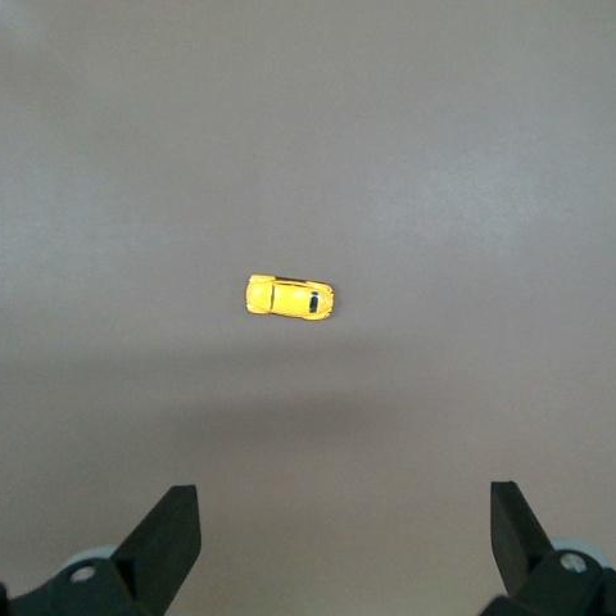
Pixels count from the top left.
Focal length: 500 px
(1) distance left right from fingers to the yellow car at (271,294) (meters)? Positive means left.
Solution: +0.111
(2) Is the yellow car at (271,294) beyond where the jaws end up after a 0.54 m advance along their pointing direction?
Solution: nope
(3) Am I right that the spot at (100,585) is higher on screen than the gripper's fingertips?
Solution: nope
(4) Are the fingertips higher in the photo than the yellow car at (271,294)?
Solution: nope
